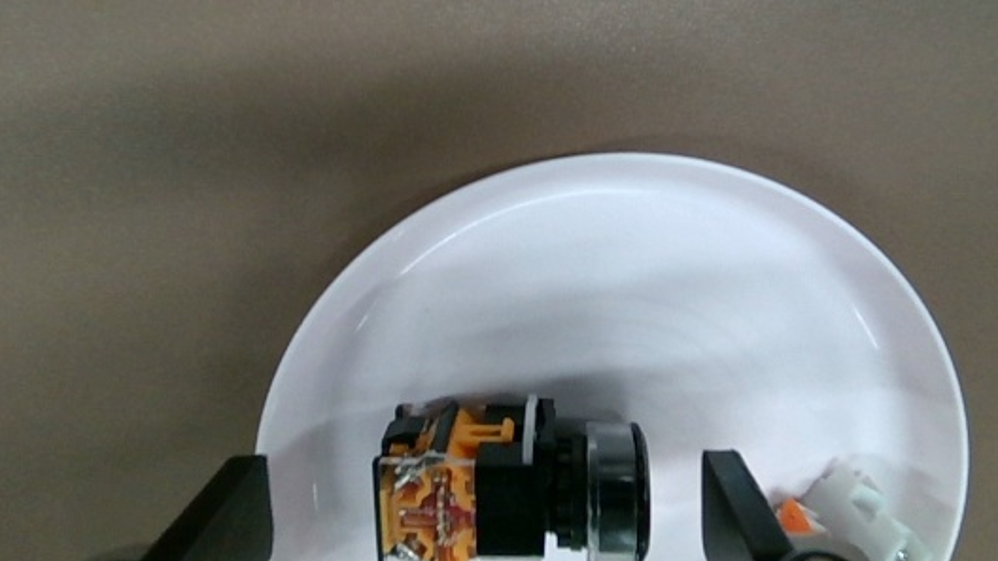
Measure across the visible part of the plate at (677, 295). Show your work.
Actual span: about 17.6 cm
Edge pixels: (267, 401), (961, 401)
Apparent span = 961 - 267 = 694 px
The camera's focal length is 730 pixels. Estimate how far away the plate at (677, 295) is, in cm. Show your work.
Depth = focal length * actual span / apparent span = 730 * 17.6 / 694 = 18.5 cm
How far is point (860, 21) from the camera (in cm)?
18.4
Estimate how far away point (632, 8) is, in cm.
18.1
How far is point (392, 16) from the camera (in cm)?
18.0
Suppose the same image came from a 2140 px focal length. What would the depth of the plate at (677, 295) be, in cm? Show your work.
Depth = focal length * actual span / apparent span = 2140 * 17.6 / 694 = 54.3 cm
